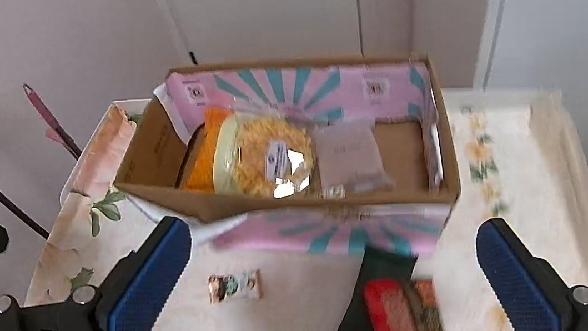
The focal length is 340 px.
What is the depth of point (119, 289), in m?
0.064
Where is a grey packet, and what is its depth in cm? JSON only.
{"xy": [350, 159], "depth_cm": 35.3}
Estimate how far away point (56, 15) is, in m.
0.719
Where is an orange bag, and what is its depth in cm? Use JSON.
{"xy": [200, 159], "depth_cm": 36.0}
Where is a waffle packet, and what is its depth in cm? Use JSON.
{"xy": [269, 156], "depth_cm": 34.3}
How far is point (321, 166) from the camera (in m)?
0.360
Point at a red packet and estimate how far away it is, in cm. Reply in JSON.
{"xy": [394, 317], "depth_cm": 24.6}
